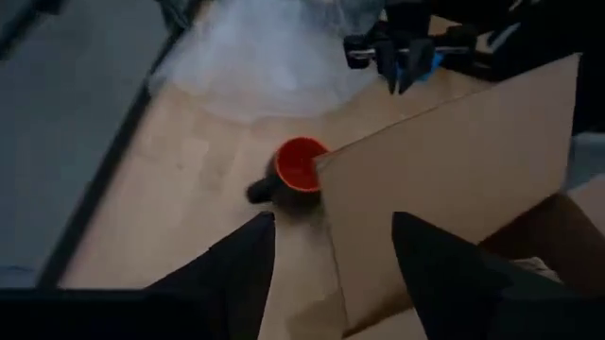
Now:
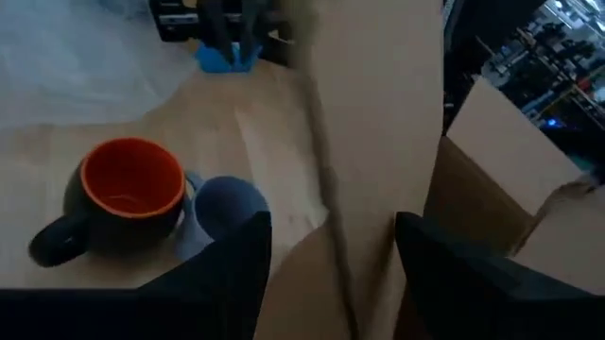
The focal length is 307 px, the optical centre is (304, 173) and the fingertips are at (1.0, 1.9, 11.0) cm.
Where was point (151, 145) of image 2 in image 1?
[316, 143]
